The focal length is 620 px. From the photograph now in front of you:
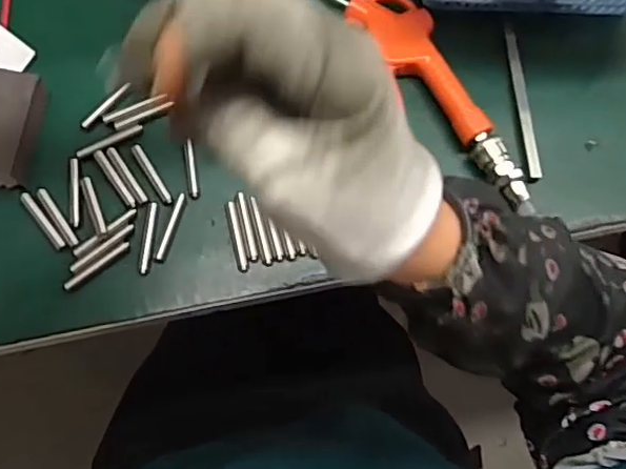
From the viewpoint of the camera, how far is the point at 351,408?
21.90 inches

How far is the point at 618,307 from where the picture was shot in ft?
0.871

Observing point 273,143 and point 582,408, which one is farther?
point 582,408

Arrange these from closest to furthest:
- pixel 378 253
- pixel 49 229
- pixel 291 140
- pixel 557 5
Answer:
pixel 291 140, pixel 378 253, pixel 49 229, pixel 557 5

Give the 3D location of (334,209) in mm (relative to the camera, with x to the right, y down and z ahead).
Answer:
(6, -8, 188)

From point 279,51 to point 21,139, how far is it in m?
0.317

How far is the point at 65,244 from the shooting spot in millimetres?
415

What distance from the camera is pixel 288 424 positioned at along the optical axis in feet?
1.874

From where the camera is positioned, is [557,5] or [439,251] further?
[557,5]

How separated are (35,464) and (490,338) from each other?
2.140 ft

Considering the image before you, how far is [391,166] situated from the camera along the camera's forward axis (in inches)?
7.53

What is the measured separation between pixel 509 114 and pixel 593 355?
0.822 ft

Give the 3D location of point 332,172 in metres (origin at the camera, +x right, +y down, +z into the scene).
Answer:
(0.006, -0.018, 0.182)

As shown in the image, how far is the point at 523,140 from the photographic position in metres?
0.451

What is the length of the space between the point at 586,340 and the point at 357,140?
0.504ft

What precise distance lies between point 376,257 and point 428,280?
0.033 metres

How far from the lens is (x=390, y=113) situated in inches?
7.20

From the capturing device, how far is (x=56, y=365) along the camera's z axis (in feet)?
2.441

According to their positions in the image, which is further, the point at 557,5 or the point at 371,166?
the point at 557,5

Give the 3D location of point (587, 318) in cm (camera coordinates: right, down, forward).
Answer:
(11.8, 3.6, 26.5)

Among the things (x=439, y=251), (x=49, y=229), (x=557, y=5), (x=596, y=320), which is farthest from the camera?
(x=557, y=5)

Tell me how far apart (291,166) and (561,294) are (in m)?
0.137

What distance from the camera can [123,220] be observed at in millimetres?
420
